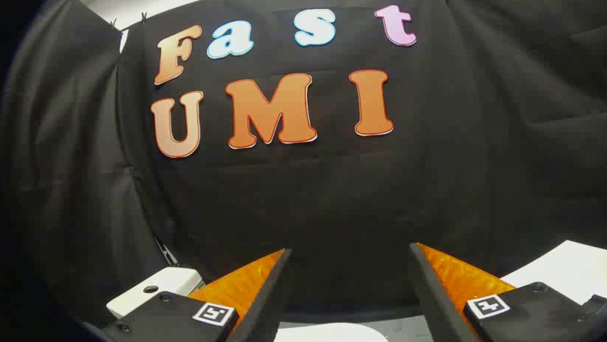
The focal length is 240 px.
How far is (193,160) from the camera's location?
1122 millimetres

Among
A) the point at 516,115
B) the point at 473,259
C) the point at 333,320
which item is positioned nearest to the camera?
the point at 516,115

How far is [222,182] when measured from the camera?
1111mm

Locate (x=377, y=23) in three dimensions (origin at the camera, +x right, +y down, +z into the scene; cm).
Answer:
(37.5, -94.7, 107.4)

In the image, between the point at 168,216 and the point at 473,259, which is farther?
the point at 168,216

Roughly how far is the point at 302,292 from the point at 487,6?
217.3 centimetres

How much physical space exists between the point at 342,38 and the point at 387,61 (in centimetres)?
28.0

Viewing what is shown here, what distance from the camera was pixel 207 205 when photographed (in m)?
1.138

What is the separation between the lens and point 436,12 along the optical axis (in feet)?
3.352

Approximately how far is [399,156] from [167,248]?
4.485ft

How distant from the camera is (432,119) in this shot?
3.395ft

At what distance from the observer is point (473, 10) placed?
878 millimetres

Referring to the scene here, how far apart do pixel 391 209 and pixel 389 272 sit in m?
0.393

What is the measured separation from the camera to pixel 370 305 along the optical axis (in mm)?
1127

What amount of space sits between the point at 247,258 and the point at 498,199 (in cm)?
131.5

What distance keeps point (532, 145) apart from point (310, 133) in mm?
1051

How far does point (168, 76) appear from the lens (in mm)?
1133

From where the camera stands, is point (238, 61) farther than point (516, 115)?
Yes

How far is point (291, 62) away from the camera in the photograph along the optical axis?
109.4cm

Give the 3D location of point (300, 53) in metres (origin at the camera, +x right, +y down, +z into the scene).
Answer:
(-0.039, -0.674, 1.093)

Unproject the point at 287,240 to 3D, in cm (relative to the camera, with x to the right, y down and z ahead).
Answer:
(-8.3, 37.6, 110.9)

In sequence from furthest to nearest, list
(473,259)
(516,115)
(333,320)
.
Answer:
(333,320)
(473,259)
(516,115)
